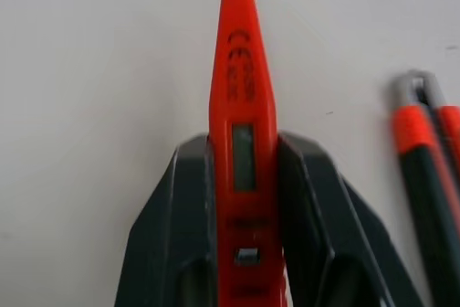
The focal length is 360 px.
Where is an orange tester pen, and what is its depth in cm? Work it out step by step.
Location: (246, 168)
Endpoints: (211, 142), (277, 140)
Size in the image = √((277 - 211)² + (142 - 140)²) = 66 px
Real size ≈ 1.5 cm
Depth = focal length × real size / size in the image = 360 × 1.5 / 66 = 8.2 cm
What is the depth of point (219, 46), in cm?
9.2
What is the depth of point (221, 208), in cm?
8.1
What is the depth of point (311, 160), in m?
0.071
